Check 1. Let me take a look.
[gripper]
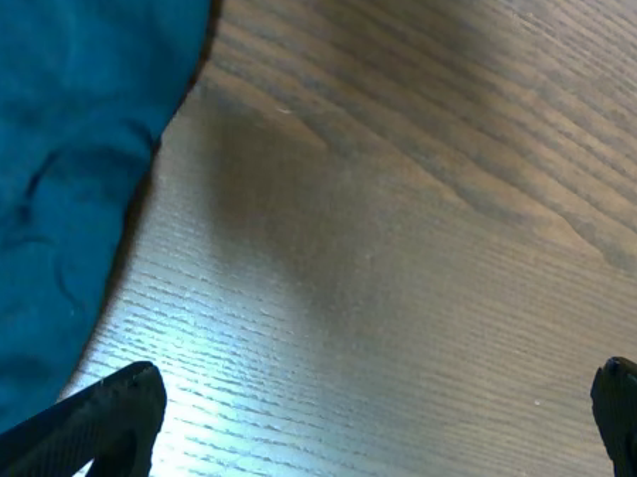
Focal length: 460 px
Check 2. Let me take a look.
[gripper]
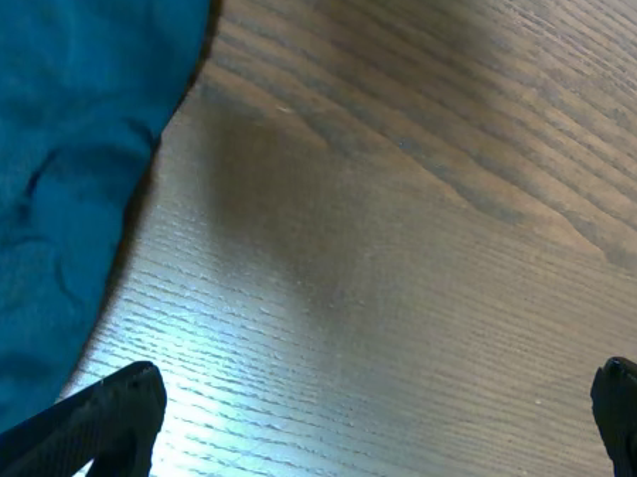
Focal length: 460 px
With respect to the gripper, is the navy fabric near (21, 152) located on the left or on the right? left
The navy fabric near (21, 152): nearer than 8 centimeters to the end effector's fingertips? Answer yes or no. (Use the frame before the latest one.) no
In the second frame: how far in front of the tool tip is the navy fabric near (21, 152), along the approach roughly 7.7 centimeters
